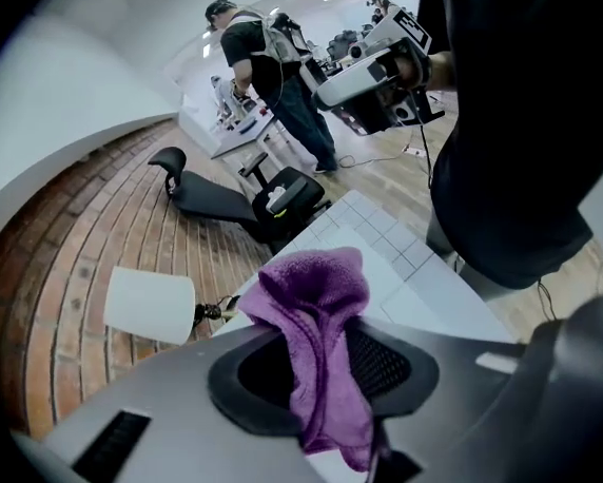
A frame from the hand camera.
What's the depth of the spot at [288, 297] in this frame in millimetres?

96

Need the closer of the spot at [316, 370] and the spot at [169, 233] to the camera.

spot at [316, 370]

Depth estimate for the spot at [199, 233], please. Report lengths in millimetres.

750

Compute the norm of the vector from the spot at [288, 297] to the spot at [199, 233]. Report lengths in millimetres.

833

the depth at the spot at [375, 362] in millimetres?

67

depth of the spot at [181, 303]
Report lengths in millimetres.

283

